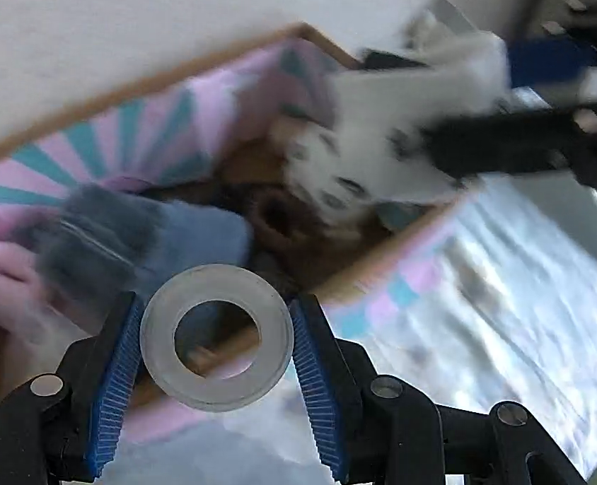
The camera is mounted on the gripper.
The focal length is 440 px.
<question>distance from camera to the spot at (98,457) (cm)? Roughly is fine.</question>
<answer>7 cm.</answer>
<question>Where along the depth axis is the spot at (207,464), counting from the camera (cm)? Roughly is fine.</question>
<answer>The depth is 26 cm.</answer>
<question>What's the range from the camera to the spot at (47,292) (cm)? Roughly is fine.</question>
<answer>22 cm, roughly.</answer>
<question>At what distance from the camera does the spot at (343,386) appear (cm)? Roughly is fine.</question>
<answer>Roughly 9 cm.</answer>
